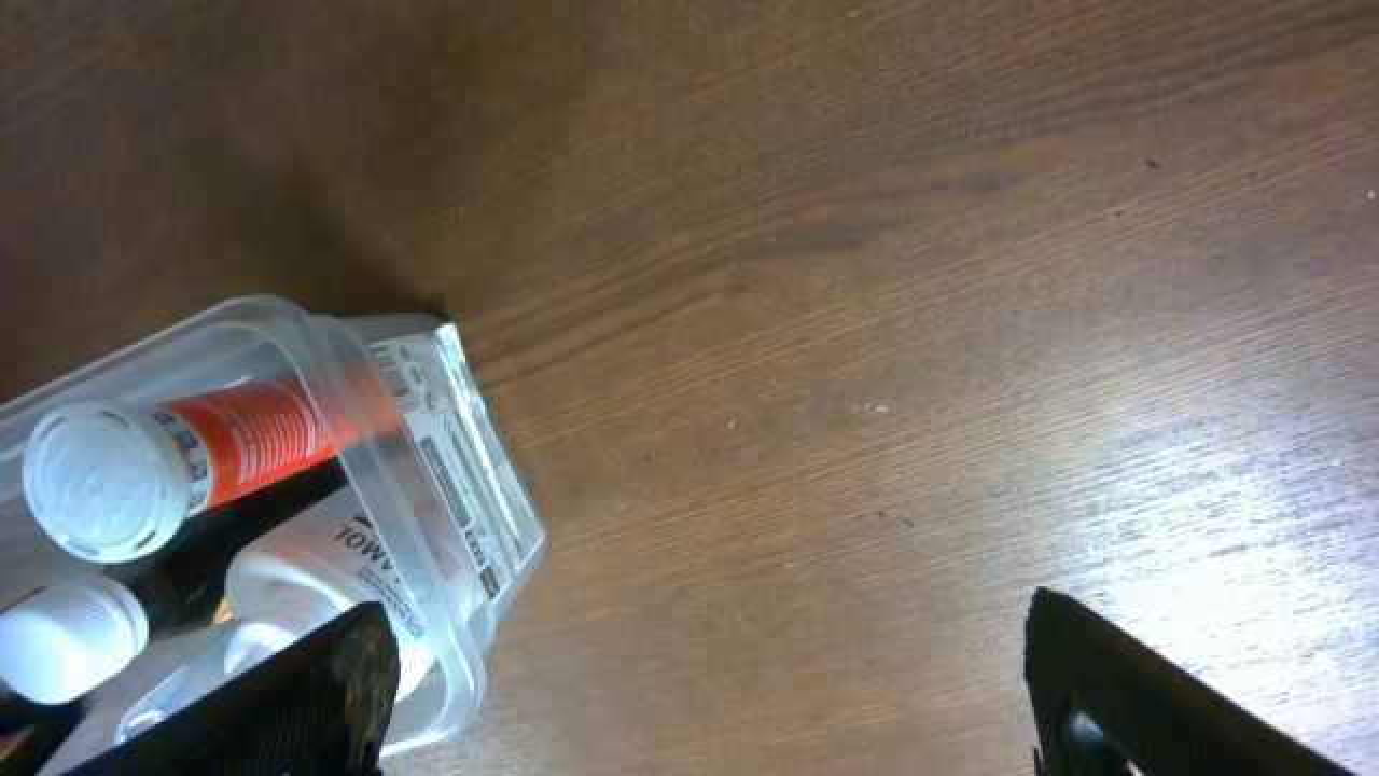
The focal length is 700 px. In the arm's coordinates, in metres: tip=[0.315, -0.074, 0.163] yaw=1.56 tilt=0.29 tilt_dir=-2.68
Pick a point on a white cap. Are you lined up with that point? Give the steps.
White cap: pixel (74, 632)
Spot straight below the gripper: (747, 399)
Offset right in the picture ~ -0.175 m
Offset up in the picture ~ -0.047 m
Picture right, in the arm's axes = (cos(yaw), sin(yaw)) = (cos(1.56), sin(1.56)) = (0.011, 1.000)
Picture up, in the arm's axes = (-sin(yaw), cos(yaw)) = (-1.000, 0.011)
Move = offset right * picture right + offset up * picture up = -0.175 * (0.011, 1.000) + (-0.047) * (-1.000, 0.011) = (0.045, -0.176) m
Target = tip + move = (0.315, -0.074) + (0.045, -0.176) = (0.360, -0.250) m
Distance to move = sqrt(0.045**2 + (-0.176)**2) = 0.182 m
Lined up (within 0.02 m)? 0.182 >= 0.02, so no
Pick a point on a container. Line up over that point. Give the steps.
Container: pixel (442, 496)
Spot straight below the gripper: (747, 399)
Offset right in the picture ~ -0.089 m
Offset up in the picture ~ -0.019 m
Picture right, in the arm's axes = (cos(yaw), sin(yaw)) = (cos(1.56), sin(1.56)) = (0.011, 1.000)
Picture up, in the arm's axes = (-sin(yaw), cos(yaw)) = (-1.000, 0.011)
Move = offset right * picture right + offset up * picture up = -0.089 * (0.011, 1.000) + (-0.019) * (-1.000, 0.011) = (0.018, -0.089) m
Target = tip + move = (0.315, -0.074) + (0.018, -0.089) = (0.333, -0.163) m
Distance to move = sqrt(0.018**2 + (-0.089)**2) = 0.091 m
Lined up already (within 0.02 m)? 0.091 >= 0.02, so no
